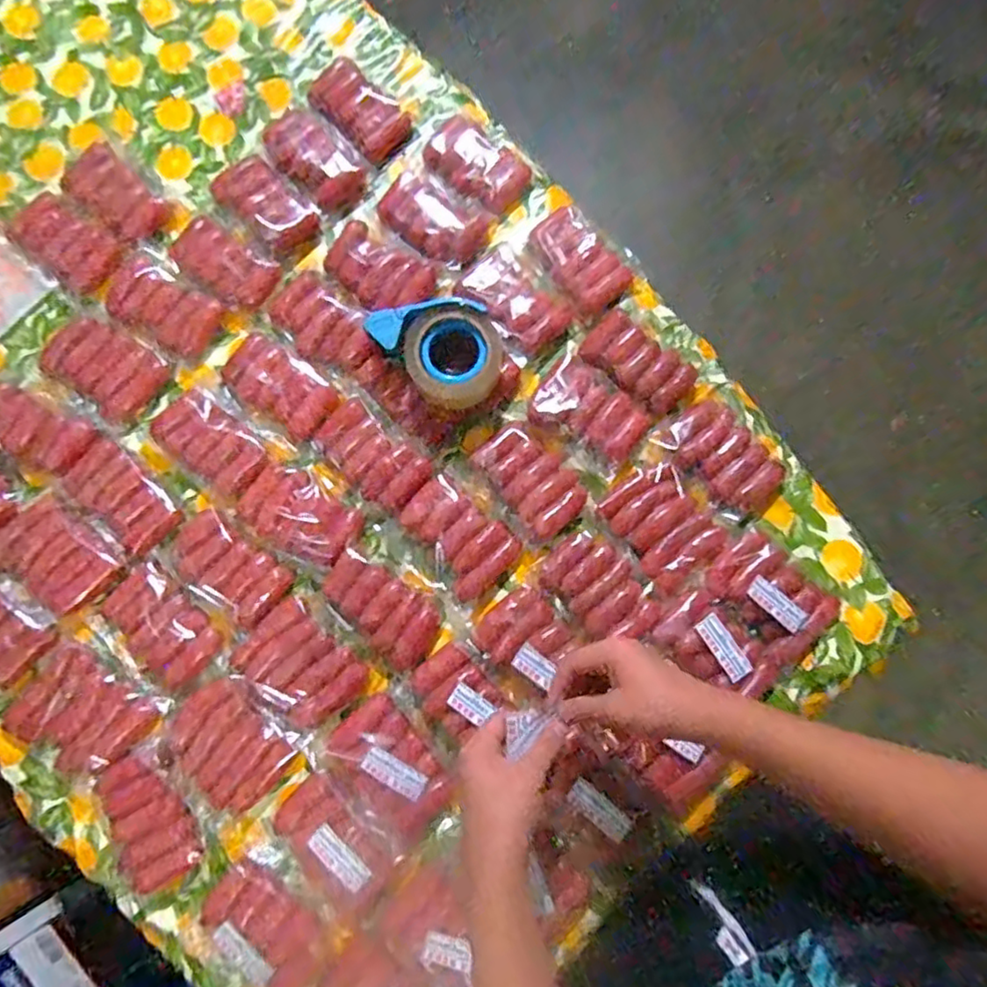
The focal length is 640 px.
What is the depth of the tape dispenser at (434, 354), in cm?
72.2
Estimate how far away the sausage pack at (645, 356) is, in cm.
75.5
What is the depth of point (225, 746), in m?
0.674
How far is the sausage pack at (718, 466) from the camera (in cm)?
73.3
